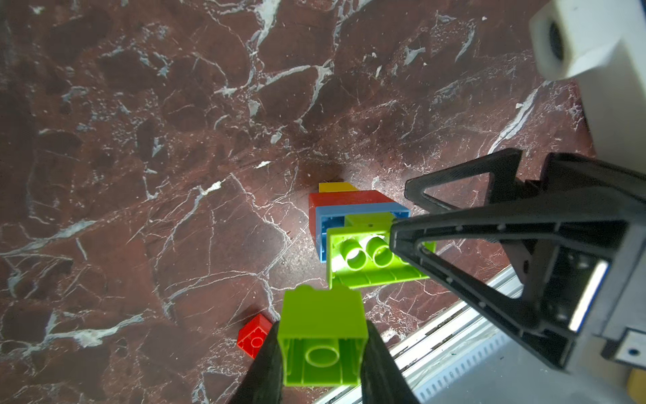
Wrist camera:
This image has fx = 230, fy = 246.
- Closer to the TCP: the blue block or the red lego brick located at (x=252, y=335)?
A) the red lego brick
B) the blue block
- B)
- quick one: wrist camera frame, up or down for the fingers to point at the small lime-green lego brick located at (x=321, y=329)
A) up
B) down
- A)
